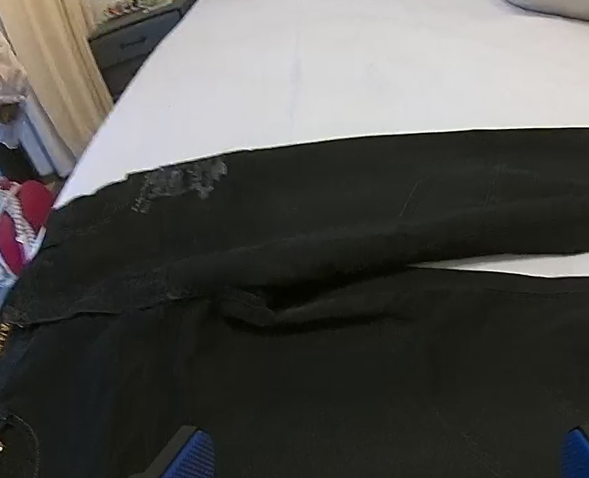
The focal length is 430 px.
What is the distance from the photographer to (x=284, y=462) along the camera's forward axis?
0.738ft

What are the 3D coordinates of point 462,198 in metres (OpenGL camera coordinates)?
(0.146, 0.039, -0.353)

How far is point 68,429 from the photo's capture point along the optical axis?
0.859 ft

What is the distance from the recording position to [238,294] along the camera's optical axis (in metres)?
0.314

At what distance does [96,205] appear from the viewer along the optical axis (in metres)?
0.454

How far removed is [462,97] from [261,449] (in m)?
0.489

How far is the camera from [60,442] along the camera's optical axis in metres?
0.256

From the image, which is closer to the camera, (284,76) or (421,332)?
(421,332)

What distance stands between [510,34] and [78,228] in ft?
2.619

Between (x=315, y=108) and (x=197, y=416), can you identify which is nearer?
(x=197, y=416)

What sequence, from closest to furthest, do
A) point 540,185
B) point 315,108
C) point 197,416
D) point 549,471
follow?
point 549,471 < point 197,416 < point 540,185 < point 315,108

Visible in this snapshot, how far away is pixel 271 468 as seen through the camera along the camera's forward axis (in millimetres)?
224

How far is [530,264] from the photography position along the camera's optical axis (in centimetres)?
29.5

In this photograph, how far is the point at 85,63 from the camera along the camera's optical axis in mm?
1604

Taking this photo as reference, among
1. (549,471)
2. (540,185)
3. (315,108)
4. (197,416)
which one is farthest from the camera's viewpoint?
(315,108)

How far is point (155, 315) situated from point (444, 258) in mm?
229

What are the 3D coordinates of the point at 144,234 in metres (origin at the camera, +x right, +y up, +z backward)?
(-0.147, 0.008, -0.396)

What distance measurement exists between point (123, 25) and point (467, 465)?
1960 millimetres

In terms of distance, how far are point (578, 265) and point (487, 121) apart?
0.244 m

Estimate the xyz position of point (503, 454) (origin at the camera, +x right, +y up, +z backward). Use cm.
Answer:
(11.8, -12.4, -19.9)

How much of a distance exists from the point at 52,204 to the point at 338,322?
1.237 meters

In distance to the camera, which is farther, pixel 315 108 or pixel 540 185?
pixel 315 108

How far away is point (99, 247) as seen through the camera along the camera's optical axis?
15.58 inches
